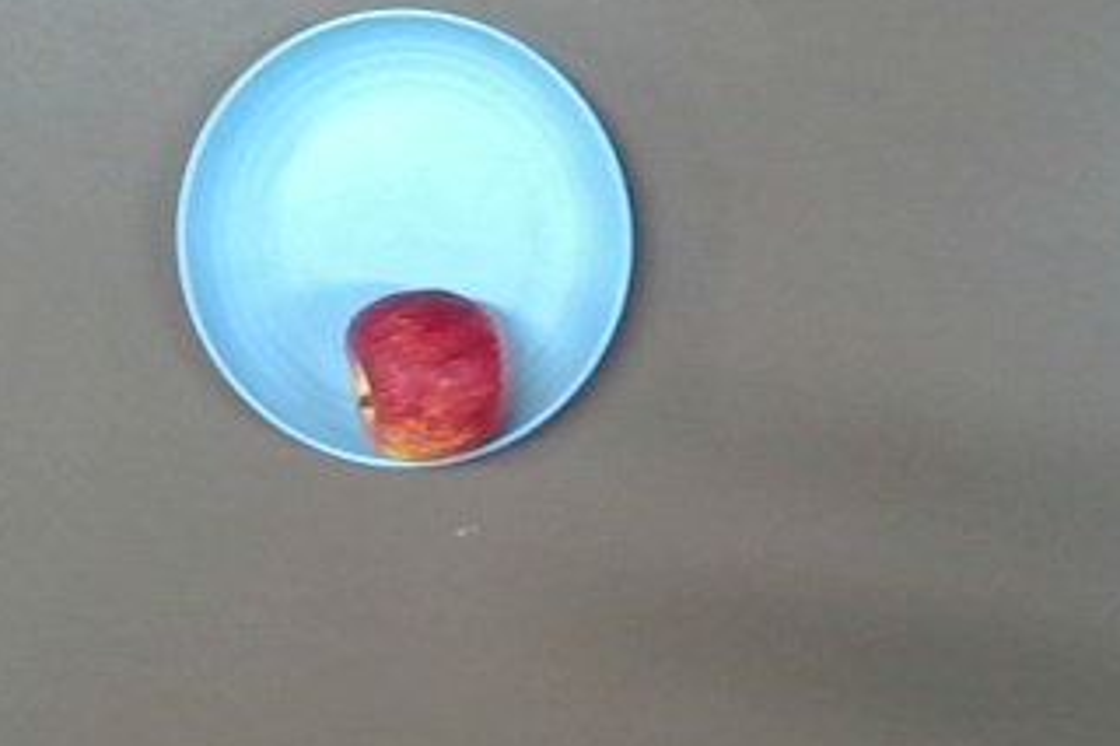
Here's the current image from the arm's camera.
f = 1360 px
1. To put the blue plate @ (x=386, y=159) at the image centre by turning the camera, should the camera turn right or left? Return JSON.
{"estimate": "left"}
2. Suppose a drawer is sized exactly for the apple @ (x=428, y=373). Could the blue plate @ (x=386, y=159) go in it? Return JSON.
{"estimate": "no"}
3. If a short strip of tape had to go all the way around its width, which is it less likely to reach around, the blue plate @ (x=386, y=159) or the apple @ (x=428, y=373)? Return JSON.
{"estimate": "the blue plate"}
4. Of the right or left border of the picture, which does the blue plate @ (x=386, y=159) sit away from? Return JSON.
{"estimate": "right"}
